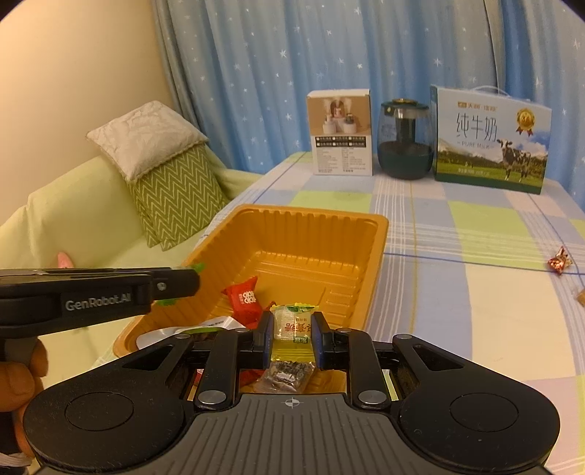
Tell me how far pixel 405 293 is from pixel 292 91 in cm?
90.0

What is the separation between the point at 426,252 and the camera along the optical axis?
350mm

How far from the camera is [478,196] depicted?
445 millimetres

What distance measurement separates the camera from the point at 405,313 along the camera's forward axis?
0.917 ft

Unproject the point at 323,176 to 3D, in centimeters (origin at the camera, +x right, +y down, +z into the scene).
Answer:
(7.2, -17.2, 59.8)

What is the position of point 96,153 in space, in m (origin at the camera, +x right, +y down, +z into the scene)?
(-0.957, -0.487, 1.023)

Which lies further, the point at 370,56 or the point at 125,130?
the point at 125,130

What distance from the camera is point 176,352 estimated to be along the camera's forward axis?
0.254 ft

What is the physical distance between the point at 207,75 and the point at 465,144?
1208 millimetres

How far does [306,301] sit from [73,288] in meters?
0.263

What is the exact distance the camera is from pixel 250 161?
1289mm

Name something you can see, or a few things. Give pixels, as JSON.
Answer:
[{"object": "yellow-and-clear wrapped sweet", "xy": [293, 325]}]

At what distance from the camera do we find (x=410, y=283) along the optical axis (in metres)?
0.312

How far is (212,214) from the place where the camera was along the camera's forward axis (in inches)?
46.41

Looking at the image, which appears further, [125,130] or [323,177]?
[125,130]

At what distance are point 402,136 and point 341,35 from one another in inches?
19.28

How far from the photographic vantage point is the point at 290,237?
1.230 ft

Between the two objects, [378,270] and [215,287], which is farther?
[215,287]
